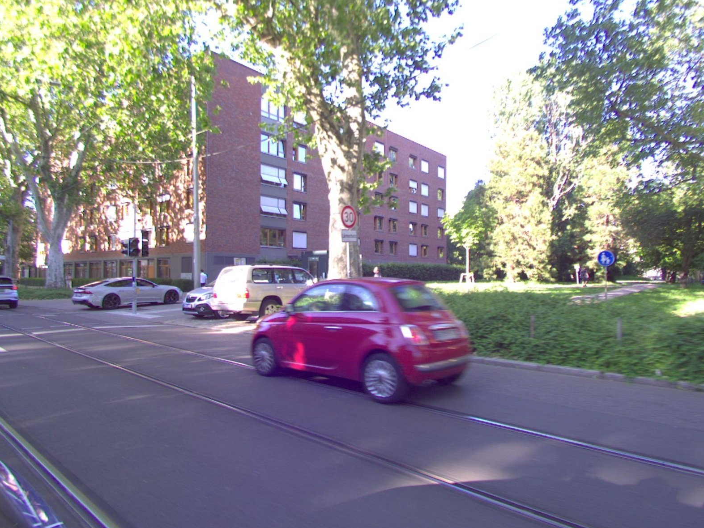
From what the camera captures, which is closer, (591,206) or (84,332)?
(84,332)

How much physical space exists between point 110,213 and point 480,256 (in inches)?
1595

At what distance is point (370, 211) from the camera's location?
48.7ft

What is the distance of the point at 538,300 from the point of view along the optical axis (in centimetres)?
967

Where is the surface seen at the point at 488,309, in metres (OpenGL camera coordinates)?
(1.72, -0.56, -5.57)

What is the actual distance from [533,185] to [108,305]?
112 ft

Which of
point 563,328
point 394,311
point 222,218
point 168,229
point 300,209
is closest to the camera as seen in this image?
point 394,311

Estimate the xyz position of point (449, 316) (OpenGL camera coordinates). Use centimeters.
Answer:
(109, -56, -489)

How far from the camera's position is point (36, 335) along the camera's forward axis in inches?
459

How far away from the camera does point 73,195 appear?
1117 inches

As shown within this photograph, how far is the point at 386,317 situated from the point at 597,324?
16.2 feet

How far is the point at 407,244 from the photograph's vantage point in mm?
63305

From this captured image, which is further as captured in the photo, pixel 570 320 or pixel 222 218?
pixel 222 218

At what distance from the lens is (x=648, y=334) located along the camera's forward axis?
7.16 meters

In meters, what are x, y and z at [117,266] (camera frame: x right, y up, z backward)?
(-25.40, -0.31, -49.83)

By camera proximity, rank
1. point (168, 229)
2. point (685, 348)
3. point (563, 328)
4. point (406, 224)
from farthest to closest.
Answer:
point (406, 224) > point (168, 229) > point (563, 328) > point (685, 348)

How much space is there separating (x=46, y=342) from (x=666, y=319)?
12669 millimetres

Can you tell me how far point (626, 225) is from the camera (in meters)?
42.4

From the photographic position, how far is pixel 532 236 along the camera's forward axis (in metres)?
43.7

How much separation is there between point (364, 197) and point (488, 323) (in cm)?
1024

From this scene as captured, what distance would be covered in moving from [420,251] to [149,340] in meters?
58.2

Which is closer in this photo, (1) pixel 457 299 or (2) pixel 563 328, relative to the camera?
(1) pixel 457 299

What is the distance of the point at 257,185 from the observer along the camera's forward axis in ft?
143
